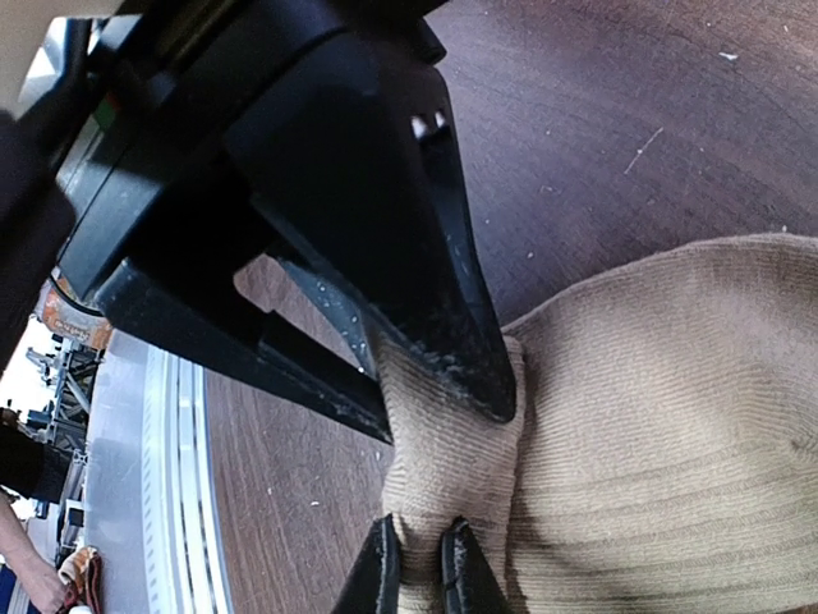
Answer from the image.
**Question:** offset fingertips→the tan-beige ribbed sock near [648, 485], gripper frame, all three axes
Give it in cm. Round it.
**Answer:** 4 cm right, 3 cm up, 1 cm back

